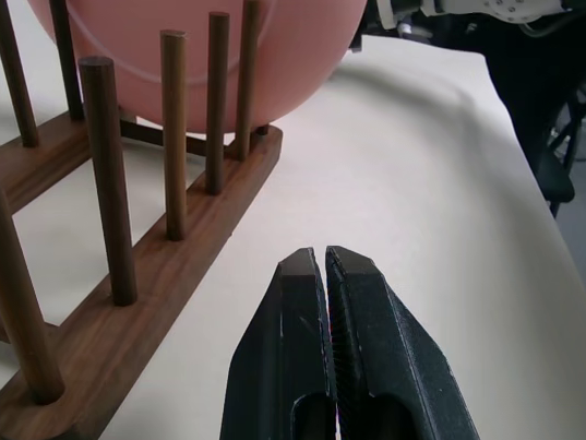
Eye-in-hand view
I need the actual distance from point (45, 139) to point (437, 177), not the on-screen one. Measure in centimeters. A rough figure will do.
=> about 24 cm
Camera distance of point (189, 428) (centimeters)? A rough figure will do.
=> about 13 cm
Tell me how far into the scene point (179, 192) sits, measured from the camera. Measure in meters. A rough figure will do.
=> about 0.16 m
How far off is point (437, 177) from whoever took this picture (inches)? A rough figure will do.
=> about 11 in
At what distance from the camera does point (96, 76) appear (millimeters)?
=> about 94 mm
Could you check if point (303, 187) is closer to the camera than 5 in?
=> no
